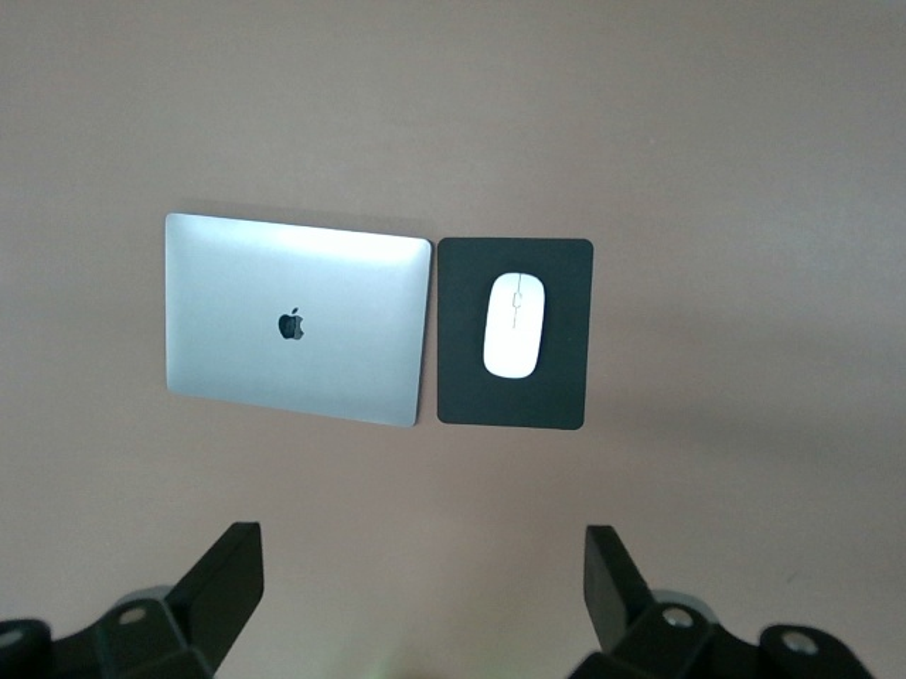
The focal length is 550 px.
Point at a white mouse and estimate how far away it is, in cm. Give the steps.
Position in the image: (517, 293)
Opposite edges: (508, 378), (520, 274)
Apparent size = √((520 − 508)² + (378 − 274)²) = 105 px
Physical size ≈ 11.2 cm
Distance = focal length × physical size / apparent size = 550 × 11.2 / 105 = 58.7 cm
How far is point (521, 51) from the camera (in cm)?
54.4
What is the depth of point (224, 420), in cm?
65.7
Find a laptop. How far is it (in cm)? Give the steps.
Position in the image: (290, 317)
Opposite edges: (165, 307), (423, 333)
Apparent size = √((423 − 165)² + (333 − 307)²) = 259 px
Physical size ≈ 30.5 cm
Distance = focal length × physical size / apparent size = 550 × 30.5 / 259 = 64.8 cm
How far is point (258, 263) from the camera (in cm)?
60.8
